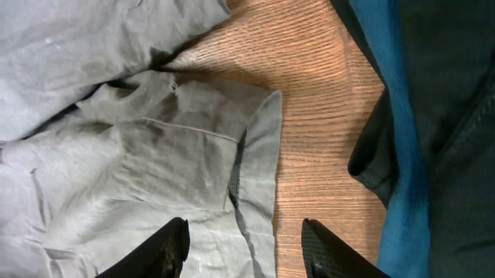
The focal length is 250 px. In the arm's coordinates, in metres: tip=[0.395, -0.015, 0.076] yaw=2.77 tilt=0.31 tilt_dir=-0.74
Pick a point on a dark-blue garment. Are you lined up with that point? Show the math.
Dark-blue garment: pixel (404, 243)
Where the gripper would land: (281, 152)
Error right in the picture ≈ 0.079 m
Error up in the picture ≈ -0.042 m
Picture right, in the arm's axes = (cos(yaw), sin(yaw)) = (cos(2.77), sin(2.77)) = (-0.932, 0.363)
Picture up, in the arm's axes = (-sin(yaw), cos(yaw)) = (-0.363, -0.932)
Move = error right × picture right + error up × picture up = 0.079 × (-0.932, 0.363) + (-0.042) × (-0.363, -0.932) = (-0.058, 0.068) m
New position = tip + move = (0.395, -0.015) + (-0.058, 0.068) = (0.337, 0.053) m
Length of the move = √((-0.058)² + 0.068²) = 0.089 m
Lined up (within 0.02 m)? 0.089 ≥ 0.02, so no
